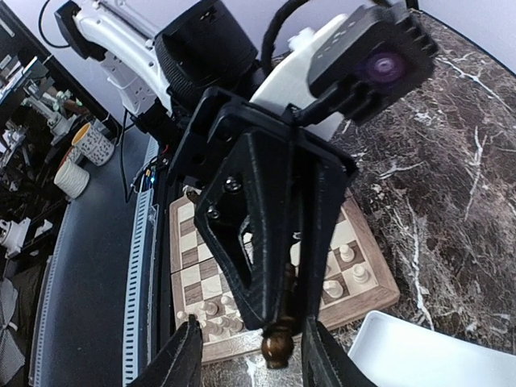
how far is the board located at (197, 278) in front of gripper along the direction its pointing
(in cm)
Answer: 22.6
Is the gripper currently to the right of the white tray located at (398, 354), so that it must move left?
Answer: no
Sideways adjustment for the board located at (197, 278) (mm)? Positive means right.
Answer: -76
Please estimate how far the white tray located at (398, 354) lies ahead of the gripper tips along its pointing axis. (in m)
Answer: 0.076
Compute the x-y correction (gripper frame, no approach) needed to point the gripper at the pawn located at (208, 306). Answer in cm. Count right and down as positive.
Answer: (-5.7, 19.3)
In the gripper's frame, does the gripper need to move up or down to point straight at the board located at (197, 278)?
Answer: down
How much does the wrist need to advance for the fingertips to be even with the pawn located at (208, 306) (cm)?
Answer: 18.1
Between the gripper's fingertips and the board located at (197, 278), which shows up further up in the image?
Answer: the board located at (197, 278)
